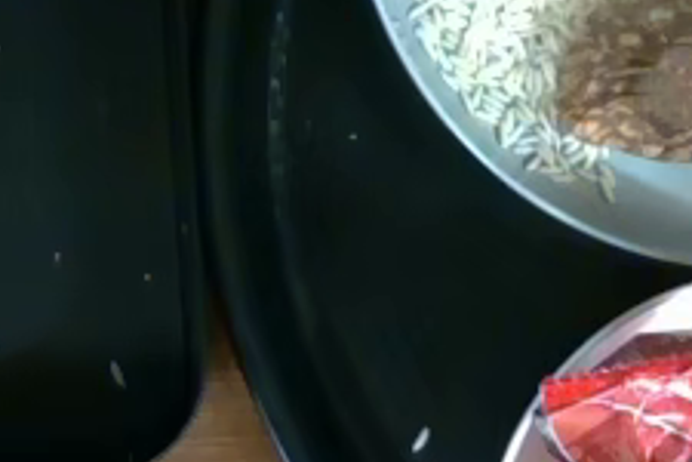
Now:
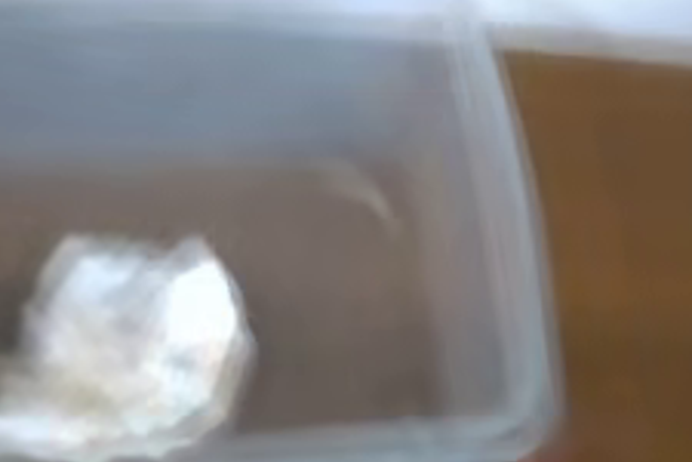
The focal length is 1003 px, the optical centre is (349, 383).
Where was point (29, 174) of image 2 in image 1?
out of view
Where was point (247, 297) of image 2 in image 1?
out of view
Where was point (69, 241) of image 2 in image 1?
out of view
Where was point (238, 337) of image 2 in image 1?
out of view
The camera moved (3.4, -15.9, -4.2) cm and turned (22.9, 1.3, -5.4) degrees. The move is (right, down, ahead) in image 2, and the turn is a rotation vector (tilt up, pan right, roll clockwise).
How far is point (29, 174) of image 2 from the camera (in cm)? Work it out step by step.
Same point in image 1: out of view, so can't triangulate
Depth by eye ≈ 39.6 cm
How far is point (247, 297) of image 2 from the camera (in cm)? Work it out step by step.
Same point in image 1: out of view, so can't triangulate
Depth by eye ≈ 38.1 cm
